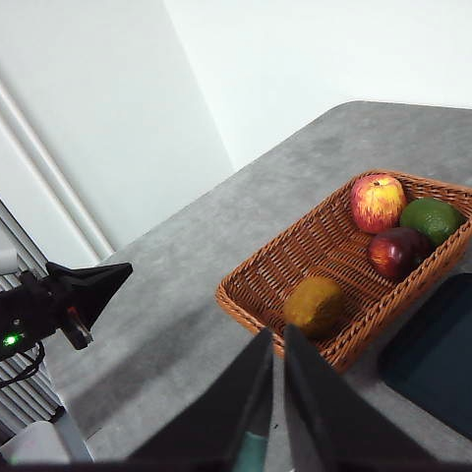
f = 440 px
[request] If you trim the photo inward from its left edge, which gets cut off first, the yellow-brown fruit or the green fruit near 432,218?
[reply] the yellow-brown fruit
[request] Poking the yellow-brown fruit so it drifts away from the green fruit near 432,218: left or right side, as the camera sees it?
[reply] right
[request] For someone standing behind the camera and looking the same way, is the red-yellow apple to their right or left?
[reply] right
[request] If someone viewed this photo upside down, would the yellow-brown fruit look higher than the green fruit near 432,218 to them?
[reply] yes
